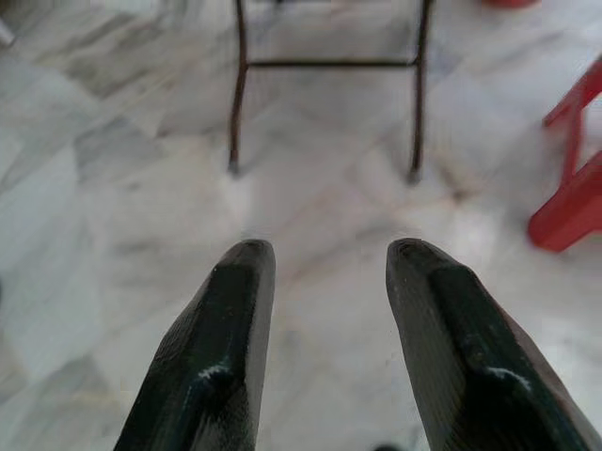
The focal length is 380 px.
**Who is nearer to the camera, the point at (444, 235) or the point at (284, 397)?**
point at (284, 397)

**What depth would a depth sensor at the camera report for the point at (456, 212)? I need it in millimetres.**
805

**Along the viewing direction, how far away is the point at (158, 228)? I need it in millimetres.**
870

**Estimate depth: the point at (236, 194). I need it in millimetres.**
880

**Find the real distance, not the image one, between the point at (284, 397) and the point at (271, 192). I need it in millimetres.**
433

